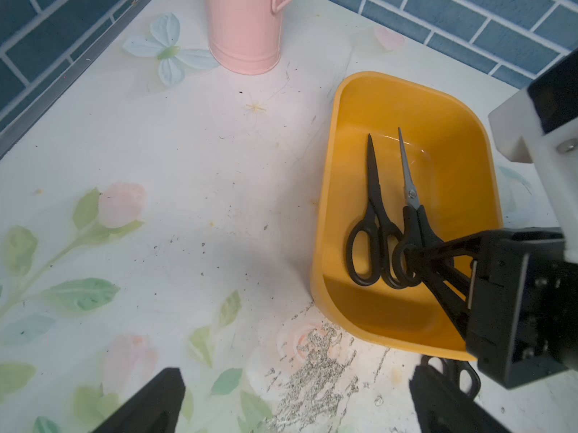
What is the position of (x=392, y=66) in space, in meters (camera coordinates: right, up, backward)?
(0.155, 0.207, -0.365)

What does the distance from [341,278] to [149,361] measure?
17.4cm

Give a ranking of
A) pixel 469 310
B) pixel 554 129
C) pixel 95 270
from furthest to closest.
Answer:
pixel 95 270, pixel 469 310, pixel 554 129

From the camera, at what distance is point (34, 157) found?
0.239 metres

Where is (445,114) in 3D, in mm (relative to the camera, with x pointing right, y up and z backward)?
(174, 105, -267)

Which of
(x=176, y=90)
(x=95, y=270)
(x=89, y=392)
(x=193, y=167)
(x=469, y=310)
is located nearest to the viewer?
(x=469, y=310)

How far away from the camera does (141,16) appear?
32.3 centimetres

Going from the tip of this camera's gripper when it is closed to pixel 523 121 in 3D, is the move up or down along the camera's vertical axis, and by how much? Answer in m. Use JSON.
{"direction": "up", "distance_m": 0.091}

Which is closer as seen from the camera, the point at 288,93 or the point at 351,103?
the point at 351,103

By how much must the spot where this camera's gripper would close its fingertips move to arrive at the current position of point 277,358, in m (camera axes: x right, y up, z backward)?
(-0.013, -0.059, -0.110)

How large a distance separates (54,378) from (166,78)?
11.21 inches

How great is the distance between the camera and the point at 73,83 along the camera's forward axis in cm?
27.5

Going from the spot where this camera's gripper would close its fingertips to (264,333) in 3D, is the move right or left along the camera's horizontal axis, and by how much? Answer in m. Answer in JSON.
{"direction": "left", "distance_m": 0.024}

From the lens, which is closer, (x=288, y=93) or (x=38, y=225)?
(x=38, y=225)

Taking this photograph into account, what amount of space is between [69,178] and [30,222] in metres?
0.046

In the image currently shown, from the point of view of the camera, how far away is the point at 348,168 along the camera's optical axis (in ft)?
0.916

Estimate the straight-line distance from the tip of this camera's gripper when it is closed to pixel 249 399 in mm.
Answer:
133

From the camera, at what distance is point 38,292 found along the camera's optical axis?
198 mm

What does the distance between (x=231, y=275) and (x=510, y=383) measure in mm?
193

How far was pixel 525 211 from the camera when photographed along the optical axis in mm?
300

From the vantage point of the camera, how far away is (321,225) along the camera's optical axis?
182mm

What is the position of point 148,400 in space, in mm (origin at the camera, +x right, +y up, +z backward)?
(-42, -52, -72)

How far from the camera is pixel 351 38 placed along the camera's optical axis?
37.1cm

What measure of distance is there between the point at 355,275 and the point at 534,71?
46.4cm

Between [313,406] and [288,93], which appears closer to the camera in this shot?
[313,406]

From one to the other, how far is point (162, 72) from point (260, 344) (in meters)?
0.299

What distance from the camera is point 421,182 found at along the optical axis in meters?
0.287
